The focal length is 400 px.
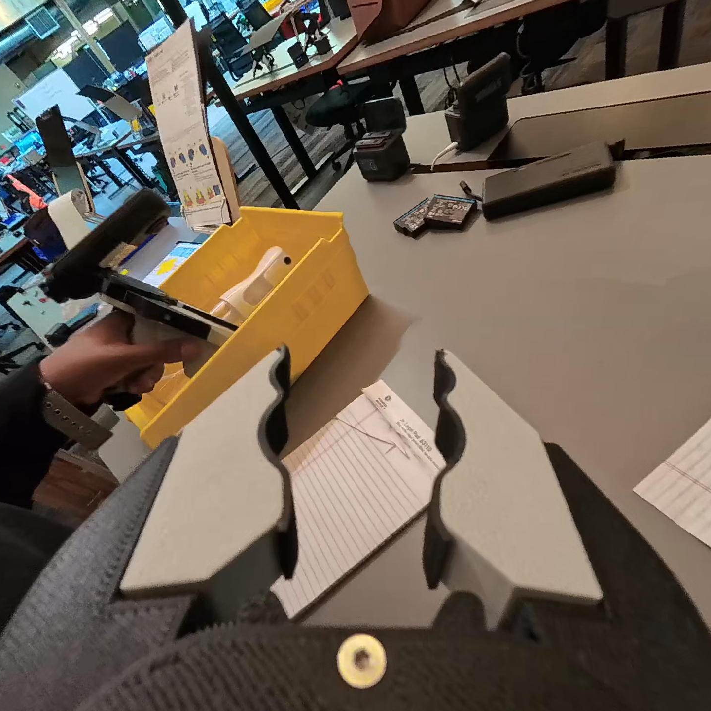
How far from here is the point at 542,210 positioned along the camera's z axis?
44.0cm

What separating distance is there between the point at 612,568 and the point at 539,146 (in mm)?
578

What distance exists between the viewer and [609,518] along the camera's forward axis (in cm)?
6.9

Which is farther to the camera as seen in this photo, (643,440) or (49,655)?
(643,440)

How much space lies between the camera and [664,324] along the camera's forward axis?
29.7 cm

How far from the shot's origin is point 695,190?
1.201 feet

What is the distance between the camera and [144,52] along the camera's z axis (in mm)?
5264

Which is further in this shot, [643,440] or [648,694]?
[643,440]

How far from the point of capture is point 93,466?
1697 millimetres

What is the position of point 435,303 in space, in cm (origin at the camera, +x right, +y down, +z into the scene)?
(8.6, -5.2, 42.3)

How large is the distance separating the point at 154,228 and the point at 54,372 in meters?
0.15

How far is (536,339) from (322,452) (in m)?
0.21

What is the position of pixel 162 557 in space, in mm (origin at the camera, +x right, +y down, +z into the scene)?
(-32, 34, 64)

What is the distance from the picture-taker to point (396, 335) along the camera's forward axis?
1.372ft

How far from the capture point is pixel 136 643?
5.3 cm

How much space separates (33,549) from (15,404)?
0.419ft

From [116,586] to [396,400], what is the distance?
1.025 ft

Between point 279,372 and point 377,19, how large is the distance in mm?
2424

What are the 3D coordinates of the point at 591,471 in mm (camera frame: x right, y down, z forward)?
(157, 78, 253)

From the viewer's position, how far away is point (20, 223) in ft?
12.02
